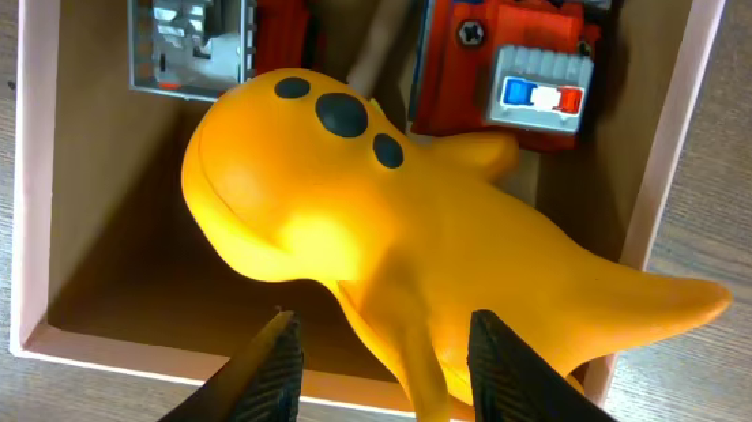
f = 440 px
Prompt: what sideways move puts the gripper in line with the yellow toy, in metres? Use signs: + is right.
Response: -0.007

Prompt: What's the approach distance from the fingertips to the yellow toy, in metres?
Response: 0.016

